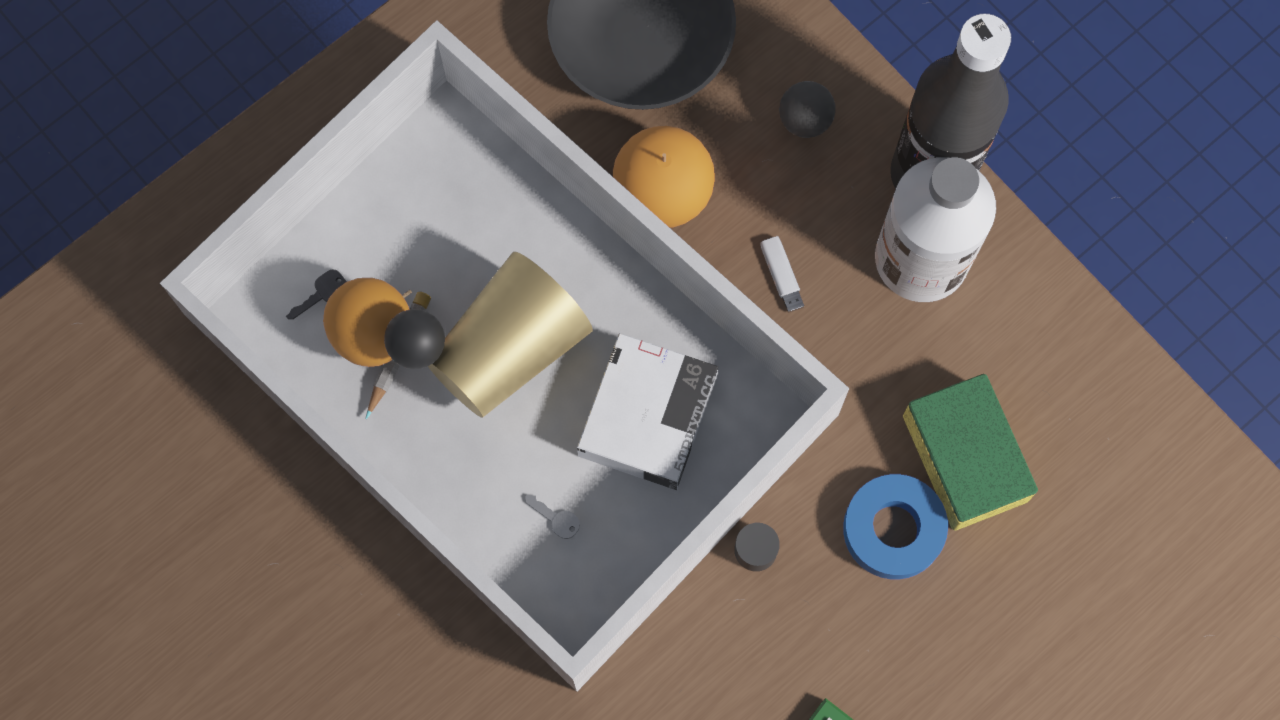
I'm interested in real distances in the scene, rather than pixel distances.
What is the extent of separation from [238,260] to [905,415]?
1.541ft

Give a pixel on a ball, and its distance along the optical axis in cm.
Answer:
(414, 339), 131.3 cm

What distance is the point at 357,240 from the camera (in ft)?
4.670

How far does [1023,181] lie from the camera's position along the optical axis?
2214 mm

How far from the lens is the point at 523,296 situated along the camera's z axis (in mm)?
1336

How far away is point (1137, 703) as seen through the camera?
1.342 meters

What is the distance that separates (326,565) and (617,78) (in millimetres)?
403

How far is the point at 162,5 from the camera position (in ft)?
7.447

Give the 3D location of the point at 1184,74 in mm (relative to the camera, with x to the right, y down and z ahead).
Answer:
(605, -317, 2247)

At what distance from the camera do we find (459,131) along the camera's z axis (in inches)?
56.87

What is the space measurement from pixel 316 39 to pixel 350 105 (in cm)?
92.0

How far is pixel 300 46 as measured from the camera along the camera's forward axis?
2.257m

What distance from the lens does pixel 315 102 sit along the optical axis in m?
1.454

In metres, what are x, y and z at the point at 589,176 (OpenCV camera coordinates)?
(-0.034, -0.124, 1.361)

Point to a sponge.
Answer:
[969, 451]

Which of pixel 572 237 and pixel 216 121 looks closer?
pixel 572 237

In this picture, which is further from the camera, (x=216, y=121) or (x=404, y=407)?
(x=216, y=121)

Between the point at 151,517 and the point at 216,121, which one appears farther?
the point at 216,121

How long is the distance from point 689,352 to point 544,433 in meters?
0.115
